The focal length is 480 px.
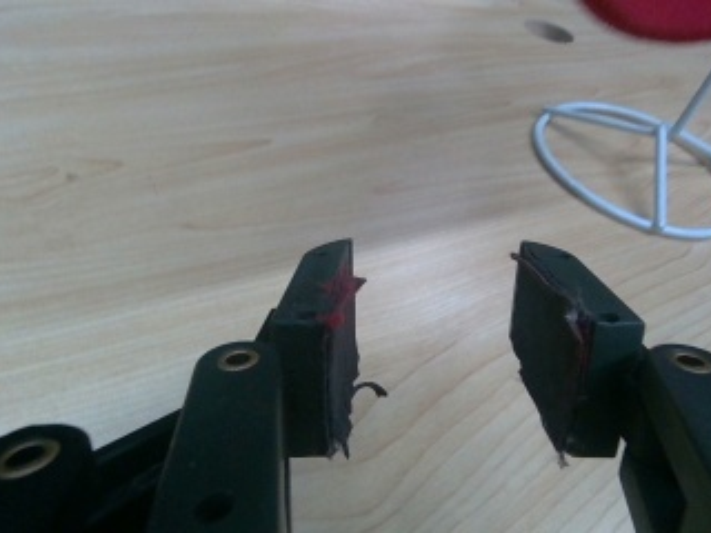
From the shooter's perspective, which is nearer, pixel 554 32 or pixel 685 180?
pixel 685 180

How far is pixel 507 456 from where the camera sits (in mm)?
158

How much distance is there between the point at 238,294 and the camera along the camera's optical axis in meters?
0.190

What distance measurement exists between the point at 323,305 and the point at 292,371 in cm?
1.1

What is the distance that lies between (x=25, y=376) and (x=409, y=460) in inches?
4.86

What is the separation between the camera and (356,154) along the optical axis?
0.263 metres

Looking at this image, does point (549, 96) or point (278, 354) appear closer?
point (278, 354)

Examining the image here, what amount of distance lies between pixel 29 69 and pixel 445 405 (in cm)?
27.8

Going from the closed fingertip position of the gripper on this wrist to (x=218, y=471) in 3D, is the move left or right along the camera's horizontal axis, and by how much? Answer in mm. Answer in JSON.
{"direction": "left", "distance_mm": 33}

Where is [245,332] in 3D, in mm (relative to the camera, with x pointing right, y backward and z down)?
(-39, -178, 24)

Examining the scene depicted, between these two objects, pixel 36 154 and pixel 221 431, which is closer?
pixel 221 431

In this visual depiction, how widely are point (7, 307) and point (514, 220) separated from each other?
0.216m

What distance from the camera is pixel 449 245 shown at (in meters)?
0.224

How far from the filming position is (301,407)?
0.251 feet

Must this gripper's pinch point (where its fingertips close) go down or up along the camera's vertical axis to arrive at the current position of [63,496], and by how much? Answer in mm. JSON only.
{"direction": "down", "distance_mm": 16}

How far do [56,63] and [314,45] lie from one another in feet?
0.518

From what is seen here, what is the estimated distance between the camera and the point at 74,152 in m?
0.232

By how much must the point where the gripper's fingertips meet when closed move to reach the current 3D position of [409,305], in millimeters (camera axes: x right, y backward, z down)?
(4, -84, 8)

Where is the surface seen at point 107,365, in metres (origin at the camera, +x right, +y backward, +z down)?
(-0.081, -0.163, 0.032)

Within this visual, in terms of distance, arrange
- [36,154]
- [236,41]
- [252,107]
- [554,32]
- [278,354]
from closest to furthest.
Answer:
[278,354] < [36,154] < [252,107] < [236,41] < [554,32]

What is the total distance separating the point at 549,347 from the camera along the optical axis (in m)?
0.085

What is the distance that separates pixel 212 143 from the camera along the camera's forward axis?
0.824 feet

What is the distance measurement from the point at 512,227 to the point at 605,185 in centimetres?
8.6

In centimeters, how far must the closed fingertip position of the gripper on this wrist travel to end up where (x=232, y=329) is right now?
9.2

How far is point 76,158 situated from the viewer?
0.751 feet

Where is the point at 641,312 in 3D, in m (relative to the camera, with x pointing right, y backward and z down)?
(0.131, -0.212, 0.021)

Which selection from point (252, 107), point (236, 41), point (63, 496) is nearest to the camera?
point (63, 496)
